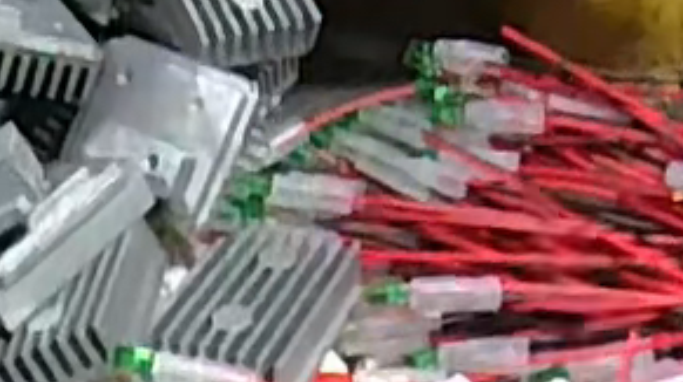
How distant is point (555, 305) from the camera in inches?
12.11

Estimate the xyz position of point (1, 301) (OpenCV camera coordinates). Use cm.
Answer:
(-6.6, 2.2, 26.6)

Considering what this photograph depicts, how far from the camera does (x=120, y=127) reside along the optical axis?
0.304 metres

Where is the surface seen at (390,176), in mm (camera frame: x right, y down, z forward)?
(11, -3, 325)

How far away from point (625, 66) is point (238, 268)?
0.454 ft

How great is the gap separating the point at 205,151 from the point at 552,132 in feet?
0.299

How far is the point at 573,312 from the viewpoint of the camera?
306mm

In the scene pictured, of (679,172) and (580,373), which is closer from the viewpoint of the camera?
(580,373)

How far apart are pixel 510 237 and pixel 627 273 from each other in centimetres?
2.6

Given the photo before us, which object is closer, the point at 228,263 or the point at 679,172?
the point at 228,263

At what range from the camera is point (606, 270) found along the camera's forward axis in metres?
0.310

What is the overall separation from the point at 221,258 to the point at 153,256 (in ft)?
0.048

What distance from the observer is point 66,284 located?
27.6 cm

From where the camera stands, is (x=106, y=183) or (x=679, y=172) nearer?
(x=106, y=183)

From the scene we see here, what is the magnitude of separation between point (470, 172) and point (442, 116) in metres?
0.019

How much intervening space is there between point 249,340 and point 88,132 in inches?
2.84

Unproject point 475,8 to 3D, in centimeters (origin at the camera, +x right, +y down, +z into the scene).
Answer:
(3.8, -5.3, 40.2)

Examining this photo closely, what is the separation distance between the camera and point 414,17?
404 mm

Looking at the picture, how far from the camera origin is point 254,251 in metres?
0.295

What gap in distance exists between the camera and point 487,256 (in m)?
0.314

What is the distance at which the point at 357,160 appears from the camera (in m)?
0.327
